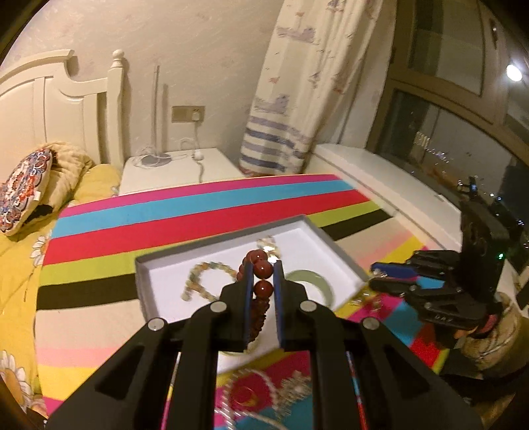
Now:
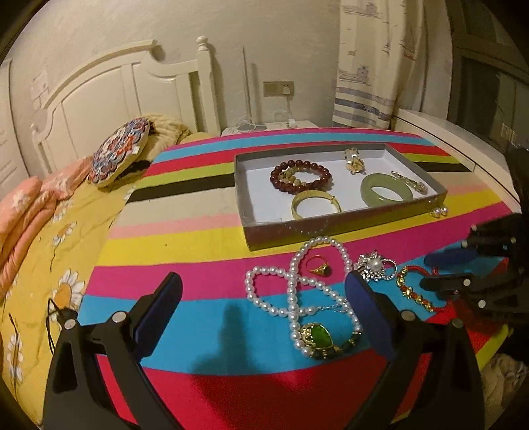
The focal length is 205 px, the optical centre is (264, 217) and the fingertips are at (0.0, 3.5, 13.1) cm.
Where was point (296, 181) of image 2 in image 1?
[204, 294]
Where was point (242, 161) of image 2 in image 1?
[143, 262]
